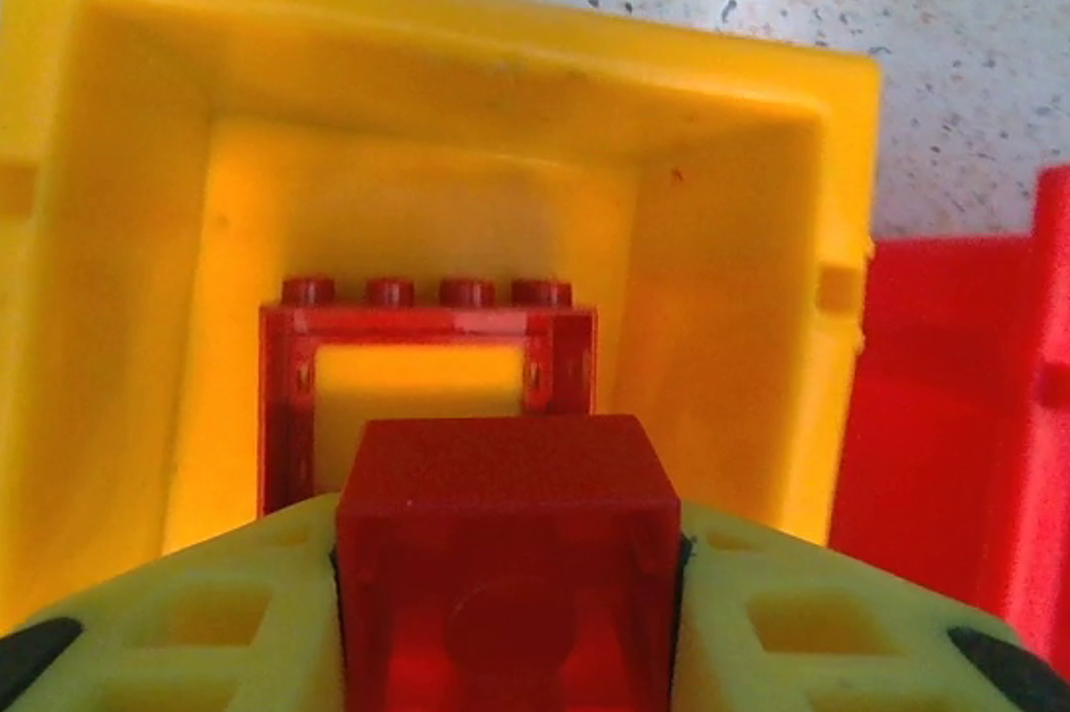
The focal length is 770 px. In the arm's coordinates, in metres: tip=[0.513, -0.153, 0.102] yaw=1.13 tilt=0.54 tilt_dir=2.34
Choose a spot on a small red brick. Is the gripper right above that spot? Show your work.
Small red brick: at (504, 567)
Going straight down, the gripper lands at: (509, 541)
Offset right in the image ~ -0.005 m
Offset up in the image ~ 0.005 m (measured in the arm's xy plane; from this camera angle, the point appears below the landing spot)
Image right, in the arm's axes = (cos(yaw), sin(yaw)) = (cos(1.13), sin(1.13)) = (0.427, 0.904)
Image up, in the arm's axes = (-sin(yaw), cos(yaw)) = (-0.904, 0.427)
Move = offset right * image right + offset up * image up = -0.005 * (0.427, 0.904) + 0.005 * (-0.904, 0.427) = (-0.007, -0.002) m
Goal = tip + move = (0.513, -0.153) + (-0.007, -0.002) = (0.506, -0.155) m
Distance to move = sqrt((-0.007)**2 + (-0.002)**2) = 0.007 m
Lined up (within 0.02 m)? 0.007 < 0.02, so yes
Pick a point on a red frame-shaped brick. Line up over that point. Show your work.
Red frame-shaped brick: at (425, 326)
Going straight down, the gripper lands at: (509, 541)
Offset right in the image ~ -0.005 m
Offset up in the image ~ 0.023 m
Image right, in the arm's axes = (cos(yaw), sin(yaw)) = (cos(1.13), sin(1.13)) = (0.427, 0.904)
Image up, in the arm's axes = (-sin(yaw), cos(yaw)) = (-0.904, 0.427)
Move = offset right * image right + offset up * image up = -0.005 * (0.427, 0.904) + 0.023 * (-0.904, 0.427) = (-0.023, 0.005) m
Goal = tip + move = (0.513, -0.153) + (-0.023, 0.005) = (0.490, -0.148) m
Distance to move = sqrt((-0.023)**2 + 0.005**2) = 0.024 m
Lined up before moving (within 0.02 m)? 0.024 >= 0.02, so no
